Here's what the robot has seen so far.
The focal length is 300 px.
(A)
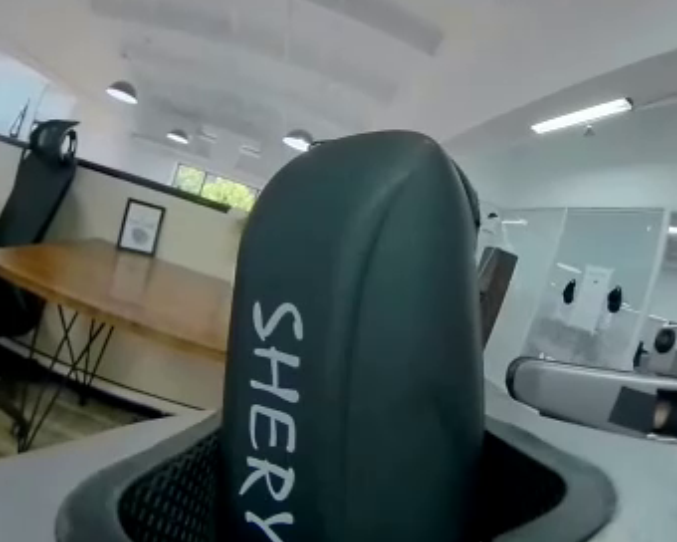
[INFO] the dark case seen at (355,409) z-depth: 0.07m
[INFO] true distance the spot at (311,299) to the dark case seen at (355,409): 0.03m
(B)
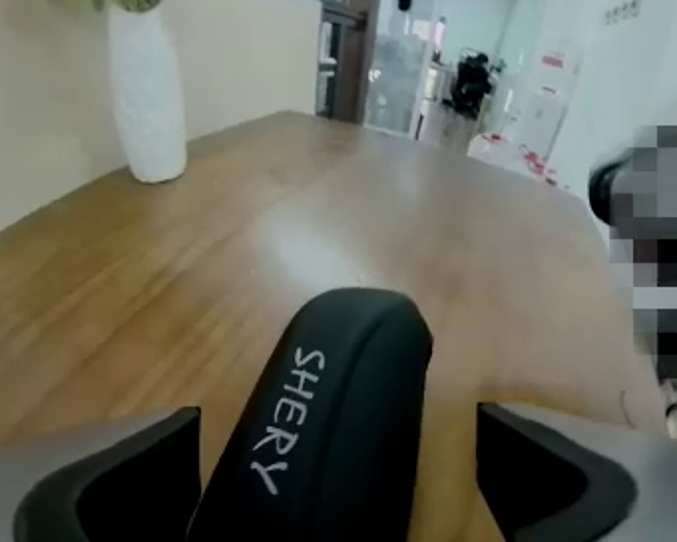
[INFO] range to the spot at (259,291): 0.20m
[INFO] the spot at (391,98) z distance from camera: 2.95m
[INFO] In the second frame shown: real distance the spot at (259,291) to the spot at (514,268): 0.22m
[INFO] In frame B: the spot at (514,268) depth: 0.25m
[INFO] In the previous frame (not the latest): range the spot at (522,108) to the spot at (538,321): 2.51m
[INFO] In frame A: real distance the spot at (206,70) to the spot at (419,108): 4.04m
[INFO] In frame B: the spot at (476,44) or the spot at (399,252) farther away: the spot at (476,44)
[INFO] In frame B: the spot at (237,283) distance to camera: 0.21m
